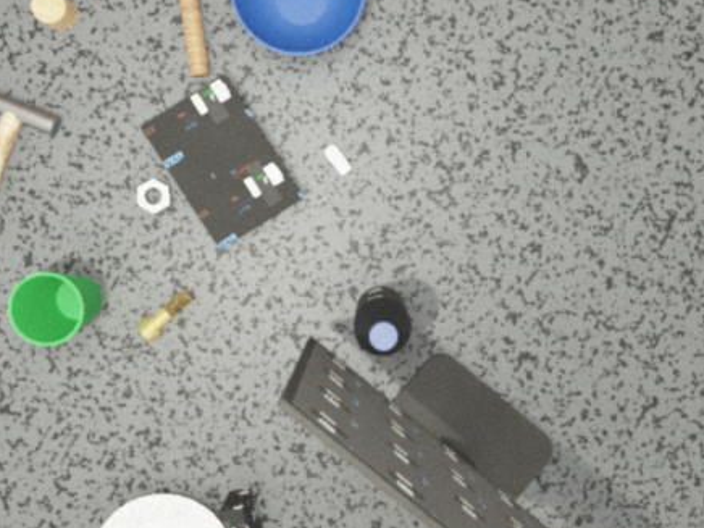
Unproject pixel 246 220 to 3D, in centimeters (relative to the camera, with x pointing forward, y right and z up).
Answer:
(105.0, -13.6, 5.7)

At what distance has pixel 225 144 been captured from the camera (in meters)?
1.04

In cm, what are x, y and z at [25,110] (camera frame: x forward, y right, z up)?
(105.0, -41.5, 19.6)

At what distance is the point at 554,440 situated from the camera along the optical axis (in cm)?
109.1

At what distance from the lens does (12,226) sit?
3.566 feet

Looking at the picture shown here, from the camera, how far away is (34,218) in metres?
1.08

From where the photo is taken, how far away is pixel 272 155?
1.04 meters

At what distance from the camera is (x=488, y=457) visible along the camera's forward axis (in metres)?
1.08

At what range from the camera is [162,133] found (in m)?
1.04

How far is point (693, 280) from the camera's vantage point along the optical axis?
3.512 feet
